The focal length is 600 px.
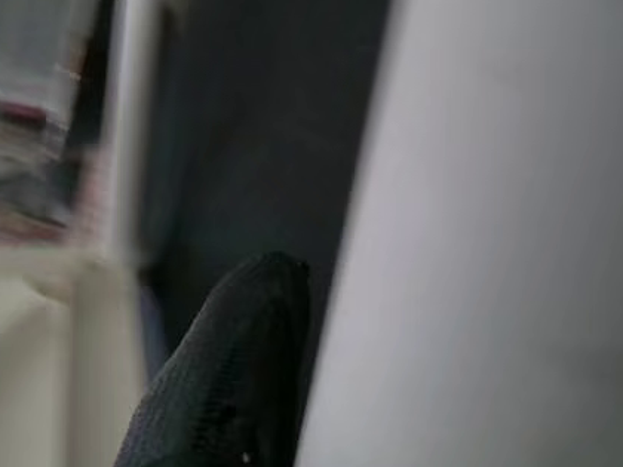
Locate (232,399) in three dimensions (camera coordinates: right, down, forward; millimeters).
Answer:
(-9, 18, 67)

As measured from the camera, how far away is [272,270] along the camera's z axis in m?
0.086

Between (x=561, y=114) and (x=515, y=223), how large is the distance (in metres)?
0.017

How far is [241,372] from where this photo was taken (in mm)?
69

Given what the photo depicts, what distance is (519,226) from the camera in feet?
0.292

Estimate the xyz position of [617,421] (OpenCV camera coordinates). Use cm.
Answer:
(4.1, 2.5, 8.0)

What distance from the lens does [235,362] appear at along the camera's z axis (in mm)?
69

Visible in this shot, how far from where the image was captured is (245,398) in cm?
6.7

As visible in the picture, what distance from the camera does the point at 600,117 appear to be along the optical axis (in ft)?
0.279

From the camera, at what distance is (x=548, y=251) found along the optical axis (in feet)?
0.282

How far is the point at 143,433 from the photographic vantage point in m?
0.067

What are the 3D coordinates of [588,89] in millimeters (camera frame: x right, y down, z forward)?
(41, -21, 86)

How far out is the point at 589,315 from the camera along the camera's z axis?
82 millimetres
